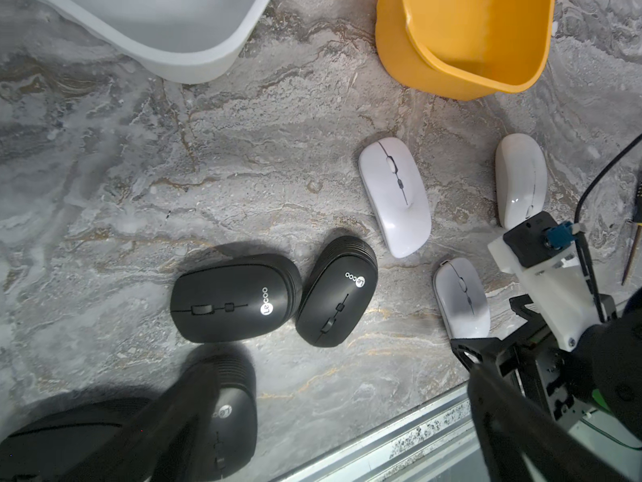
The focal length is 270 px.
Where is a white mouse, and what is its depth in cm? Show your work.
Position in the image: (389, 173)
Edges: (377, 141), (417, 248)
Size in the image = √((417 - 377)² + (248 - 141)²) = 114 px
Real size ≈ 10.5 cm
Depth = focal length × real size / size in the image = 270 × 10.5 / 114 = 24.9 cm
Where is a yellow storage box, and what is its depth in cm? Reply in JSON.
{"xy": [459, 49], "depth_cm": 29.2}
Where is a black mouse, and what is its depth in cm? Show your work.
Position in the image: (338, 292)
Edges: (308, 279), (367, 306)
Size in the image = √((367 - 308)² + (306 - 279)²) = 65 px
Real size ≈ 5.7 cm
Depth = focal length × real size / size in the image = 270 × 5.7 / 65 = 23.7 cm
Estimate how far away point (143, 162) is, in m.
0.196
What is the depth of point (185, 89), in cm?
20.1
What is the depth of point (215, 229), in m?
0.217
